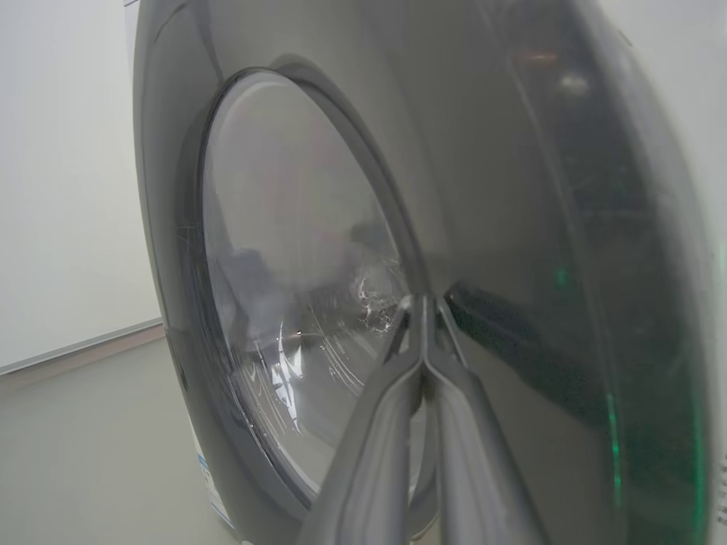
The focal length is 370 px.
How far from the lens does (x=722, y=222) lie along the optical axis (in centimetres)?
10.8

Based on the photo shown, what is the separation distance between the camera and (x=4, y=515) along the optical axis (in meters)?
0.57

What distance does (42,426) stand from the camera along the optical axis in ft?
2.46

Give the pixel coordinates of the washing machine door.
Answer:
(531, 190)

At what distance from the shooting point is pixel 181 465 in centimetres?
64.4

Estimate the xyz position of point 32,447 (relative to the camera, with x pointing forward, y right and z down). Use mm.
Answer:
(699, -584, 310)

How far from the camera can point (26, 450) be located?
694 mm

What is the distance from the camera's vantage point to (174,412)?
0.77 metres

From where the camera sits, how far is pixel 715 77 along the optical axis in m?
0.10

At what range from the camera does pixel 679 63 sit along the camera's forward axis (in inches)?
4.10
